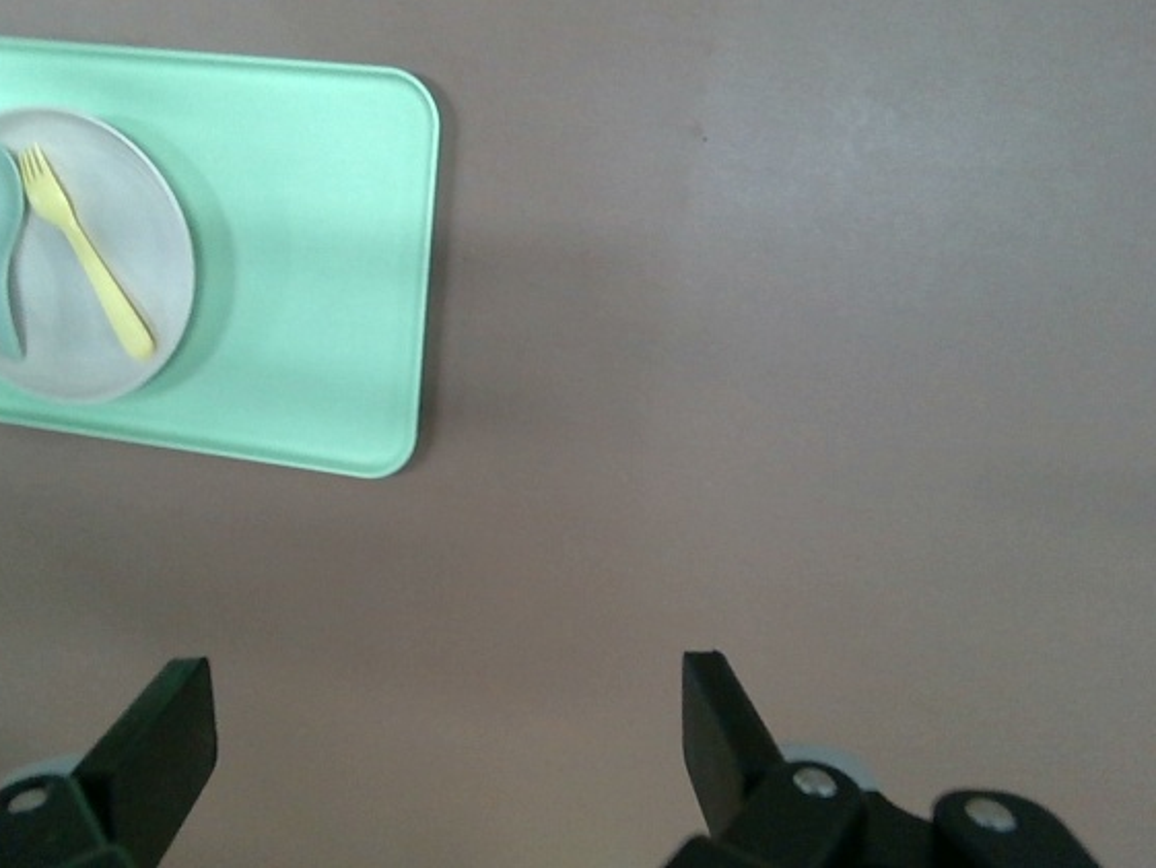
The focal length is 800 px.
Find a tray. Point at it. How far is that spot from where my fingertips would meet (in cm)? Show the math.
Where the fingertips would meet: pixel (449, 667), depth ≈ 16.4 cm
Tray: pixel (297, 165), depth ≈ 51.7 cm
Ahead = object depth - fingertip depth = 51.7 - 16.4 = 35.3 cm
Right of the fingertips ≈ -12.1 cm
Down from the fingertips ≈ -19.6 cm
Total distance = √(ahead² + right² + down²) = √(35.3² + (-12.1)² + (-19.6)²) = 42.2 cm
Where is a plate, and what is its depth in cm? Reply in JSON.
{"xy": [77, 363], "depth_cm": 57.2}
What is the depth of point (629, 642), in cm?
55.1
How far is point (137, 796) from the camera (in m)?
0.12
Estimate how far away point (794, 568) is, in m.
0.52
